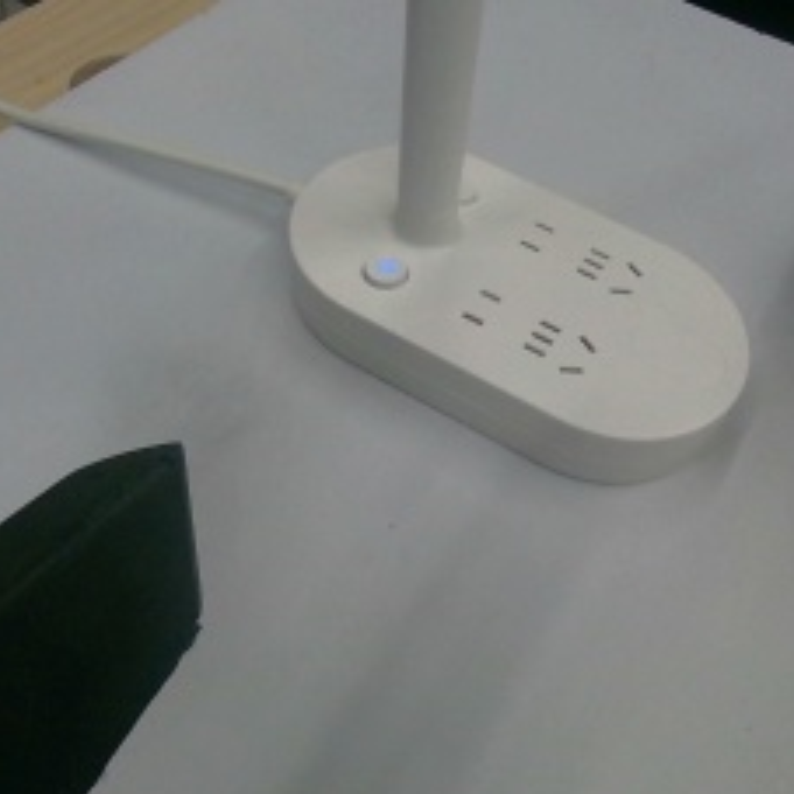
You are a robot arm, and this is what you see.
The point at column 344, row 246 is 3.0 cm above the table.
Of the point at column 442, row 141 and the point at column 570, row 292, the point at column 442, row 141 is higher.
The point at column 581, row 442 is 2.4 cm above the table.
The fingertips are 13.4 cm off the table.
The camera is 23.1 cm above the table.
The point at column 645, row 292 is 3.1 cm above the table.
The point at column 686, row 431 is 3.2 cm above the table.
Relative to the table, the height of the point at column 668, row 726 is 0.0 cm.
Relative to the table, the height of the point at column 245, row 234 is 0.0 cm.
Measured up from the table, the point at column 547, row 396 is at 3.1 cm.
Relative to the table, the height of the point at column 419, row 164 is 6.5 cm.
